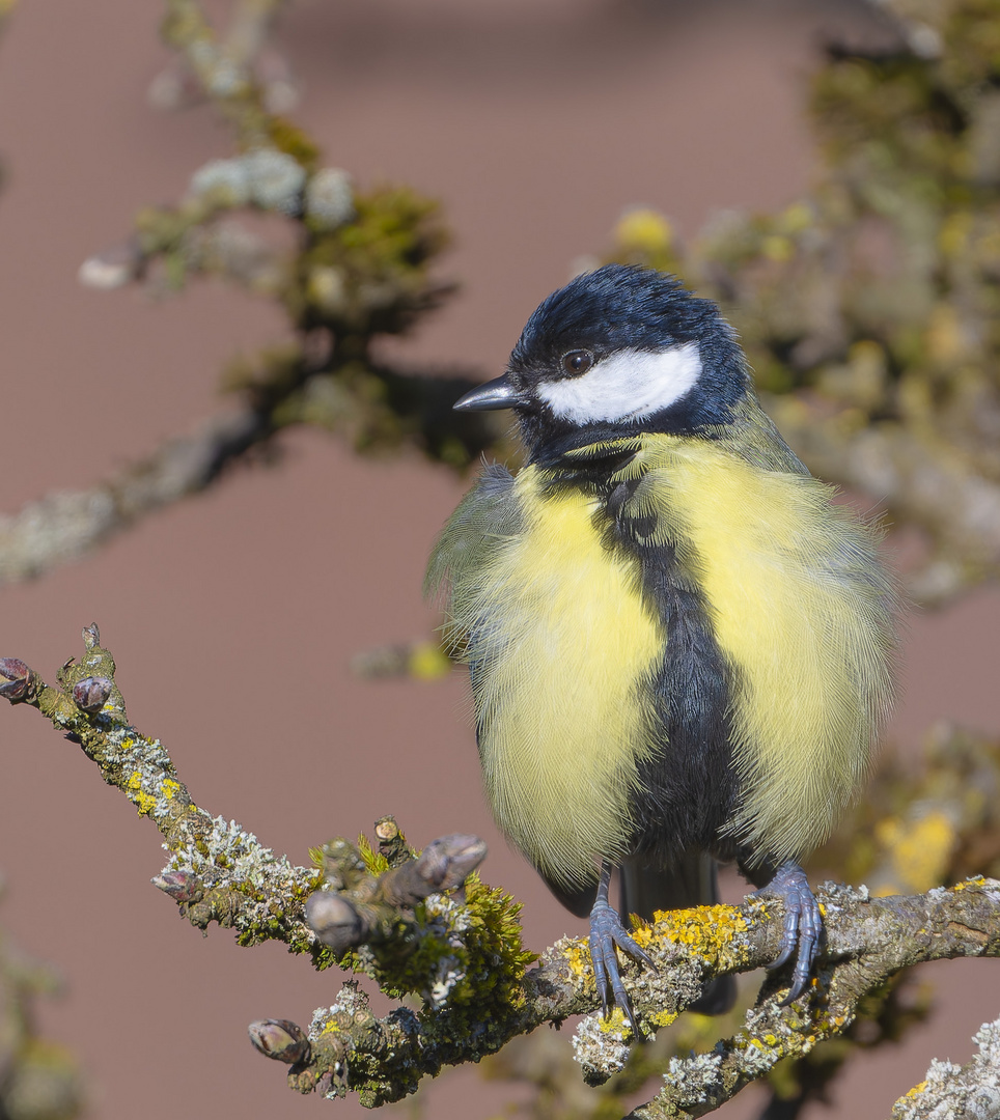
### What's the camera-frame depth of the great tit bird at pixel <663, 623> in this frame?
17.9 centimeters

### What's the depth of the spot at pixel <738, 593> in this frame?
17.9 centimeters

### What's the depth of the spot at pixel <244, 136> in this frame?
22.4 centimeters

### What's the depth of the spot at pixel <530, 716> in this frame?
18.4 centimeters

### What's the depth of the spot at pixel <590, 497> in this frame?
18.7 centimeters

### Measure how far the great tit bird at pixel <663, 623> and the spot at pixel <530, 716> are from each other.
2.0 centimeters

